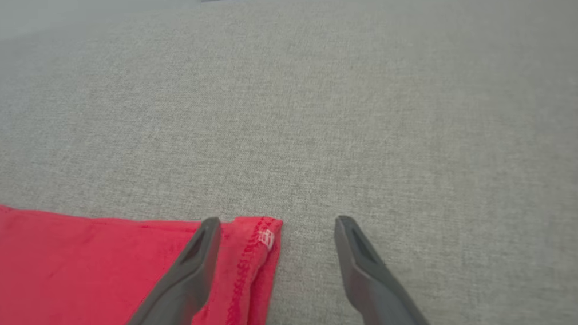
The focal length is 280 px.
Checking: how far is the point at [246, 299] from my camera right now (millimetres)? Leave out the unit.
Answer:
102
How much distance separates the camera from the point at [313, 11] (millimetres)? Leave out the unit.
Answer:
224
What is the distance between the camera and the point at [55, 189] (millimetres)? Leave out the unit.
Answer:
155
Find the depth of the point at [560, 197]. (Unit: millimetres) Leave out the unit.
Answer:
115
From where the camera stands, is the point at [51, 45] or the point at [165, 236] closer?
Answer:
point at [165, 236]
